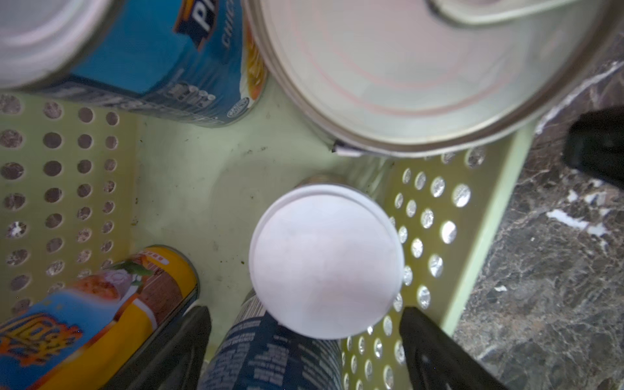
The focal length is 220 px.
- L/R offset from the gripper to the basket at pixel (198,180): Left by 3.2 inches.
- fingertip approach offset of the basket at pixel (198,180): 3.6 inches.
- gripper-frame up/down to the basket at pixel (198,180): Up by 0.8 inches.
